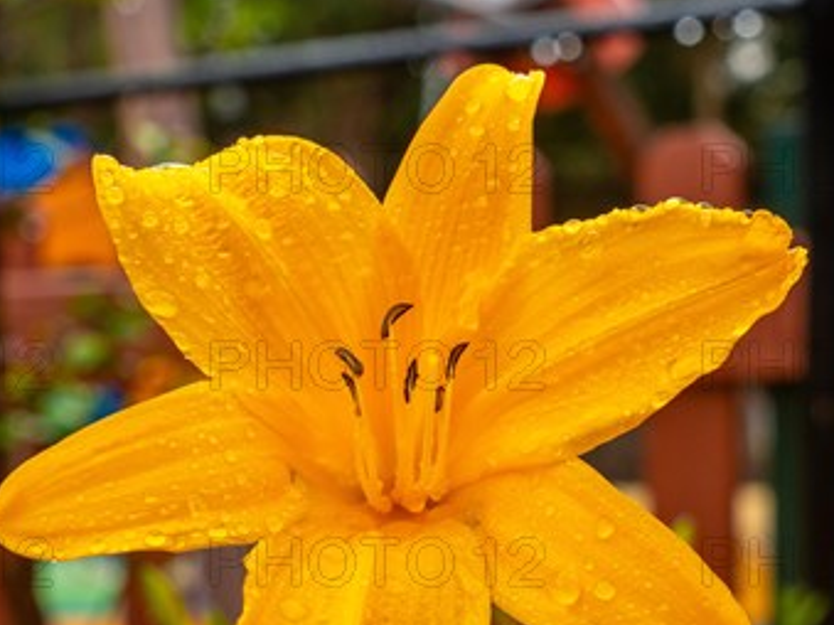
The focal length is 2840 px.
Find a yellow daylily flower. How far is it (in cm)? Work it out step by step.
Pixel: (404, 429)
Opposite edges: (35, 554), (781, 222)
Size in pixels = √((781 - 35)² + (554 - 222)²) = 817 px
True size ≈ 11.0 cm
Depth = focal length · true size / size in pixels = 2840 · 11.0 / 817 = 38.2 cm
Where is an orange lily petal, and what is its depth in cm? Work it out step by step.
Pixel: (613, 326)
Opposite edges: (456, 434), (776, 217)
Size in pixels = √((776 - 456)² + (434 - 217)²) = 387 px
True size ≈ 5.2 cm
Depth = focal length · true size / size in pixels = 2840 · 5.2 / 387 = 38.2 cm
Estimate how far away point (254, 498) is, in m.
0.38
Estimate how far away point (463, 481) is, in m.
0.39
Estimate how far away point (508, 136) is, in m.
0.39
